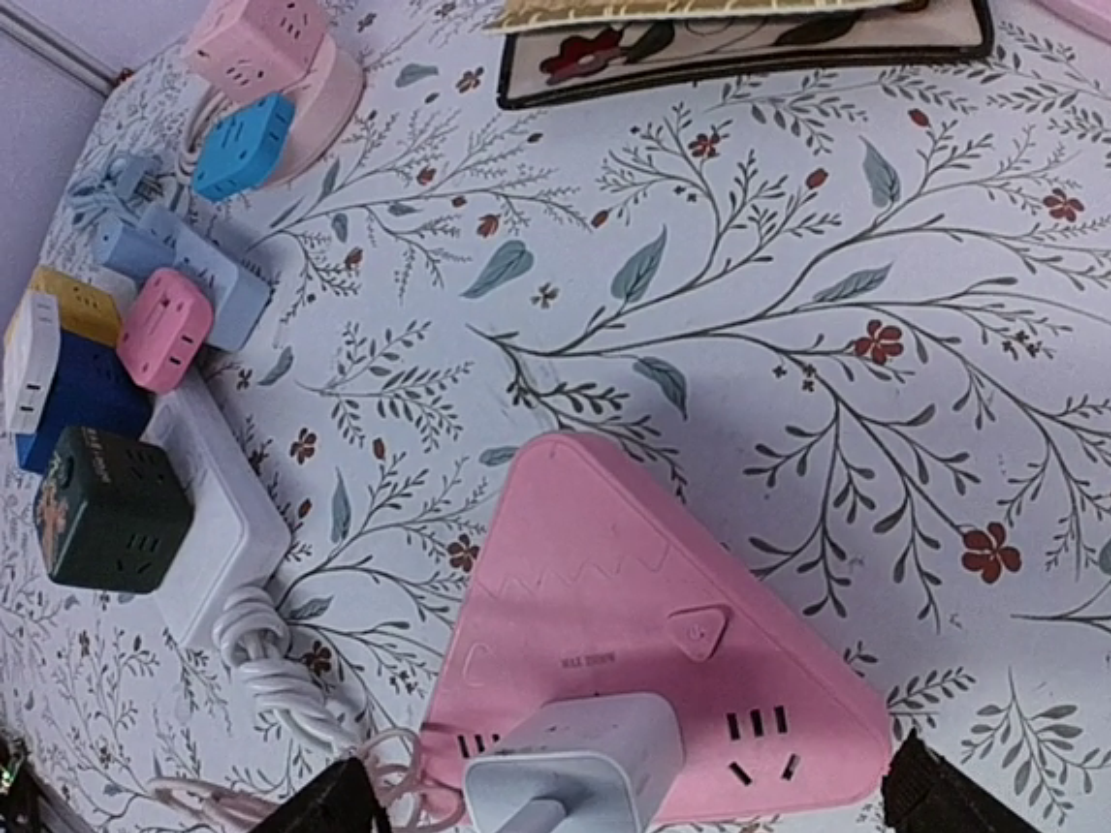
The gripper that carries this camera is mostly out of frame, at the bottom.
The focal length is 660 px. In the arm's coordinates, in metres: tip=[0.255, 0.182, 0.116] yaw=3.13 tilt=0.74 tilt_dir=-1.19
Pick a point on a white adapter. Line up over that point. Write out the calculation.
White adapter: pixel (605, 756)
Spot straight below the gripper: (728, 723)
Offset right in the picture ≈ -0.018 m
Offset up in the picture ≈ 0.000 m
Picture right, in the arm's axes = (cos(yaw), sin(yaw)) = (cos(3.13), sin(3.13)) = (-1.000, 0.012)
Picture up, in the arm's axes = (-sin(yaw), cos(yaw)) = (-0.012, -1.000)
Move = offset right * picture right + offset up * picture up = -0.018 * (-1.000, 0.012) + 0.000 * (-0.012, -1.000) = (0.018, 0.000) m
New position = tip + move = (0.255, 0.182) + (0.018, 0.000) = (0.273, 0.182) m
Distance to move = sqrt(0.018^2 + 0.000^2) = 0.018 m
Lined up before moving (within 0.02 m)? 0.018 < 0.02, so yes
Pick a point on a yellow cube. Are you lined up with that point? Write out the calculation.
Yellow cube: pixel (88, 308)
Spot straight below the gripper: (728, 723)
Offset right in the picture ≈ -0.355 m
Offset up in the picture ≈ 0.194 m
Picture right, in the arm's axes = (cos(yaw), sin(yaw)) = (cos(3.13), sin(3.13)) = (-1.000, 0.012)
Picture up, in the arm's axes = (-sin(yaw), cos(yaw)) = (-0.012, -1.000)
Move = offset right * picture right + offset up * picture up = -0.355 * (-1.000, 0.012) + 0.194 * (-0.012, -1.000) = (0.353, -0.198) m
New position = tip + move = (0.255, 0.182) + (0.353, -0.198) = (0.608, -0.016) m
Distance to move = sqrt(0.353^2 + (-0.198)^2) = 0.405 m
Lined up (within 0.02 m)? 0.405 >= 0.02, so no
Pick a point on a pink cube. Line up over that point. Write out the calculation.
Pink cube: pixel (169, 320)
Spot straight below the gripper: (728, 723)
Offset right in the picture ≈ -0.262 m
Offset up in the picture ≈ 0.166 m
Picture right, in the arm's axes = (cos(yaw), sin(yaw)) = (cos(3.13), sin(3.13)) = (-1.000, 0.012)
Picture up, in the arm's axes = (-sin(yaw), cos(yaw)) = (-0.012, -1.000)
Move = offset right * picture right + offset up * picture up = -0.262 * (-1.000, 0.012) + 0.166 * (-0.012, -1.000) = (0.260, -0.169) m
New position = tip + move = (0.255, 0.182) + (0.260, -0.169) = (0.515, 0.013) m
Distance to move = sqrt(0.260^2 + (-0.169)^2) = 0.310 m
Lined up before moving (within 0.02 m)? 0.310 >= 0.02, so no
